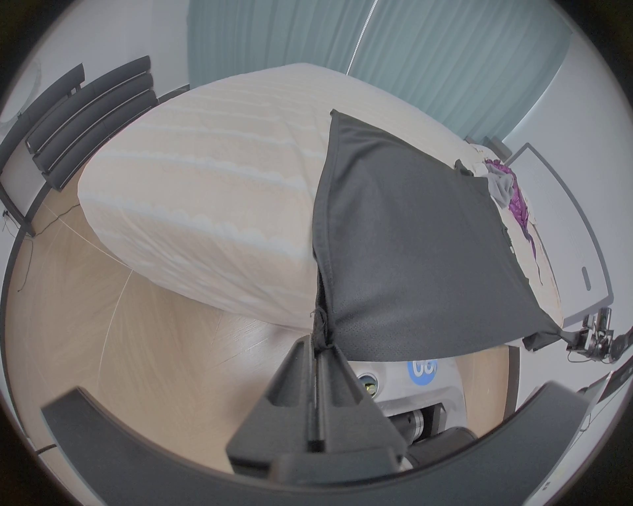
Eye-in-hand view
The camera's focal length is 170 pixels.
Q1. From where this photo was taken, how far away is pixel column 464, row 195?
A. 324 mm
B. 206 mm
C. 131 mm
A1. A

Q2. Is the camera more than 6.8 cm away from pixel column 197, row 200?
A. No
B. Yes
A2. B

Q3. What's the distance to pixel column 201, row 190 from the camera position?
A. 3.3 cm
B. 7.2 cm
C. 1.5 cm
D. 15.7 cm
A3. D

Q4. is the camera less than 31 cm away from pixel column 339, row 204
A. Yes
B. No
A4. A

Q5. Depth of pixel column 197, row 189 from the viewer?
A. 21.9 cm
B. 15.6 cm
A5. B

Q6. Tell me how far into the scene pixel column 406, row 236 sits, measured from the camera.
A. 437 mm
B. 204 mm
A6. B

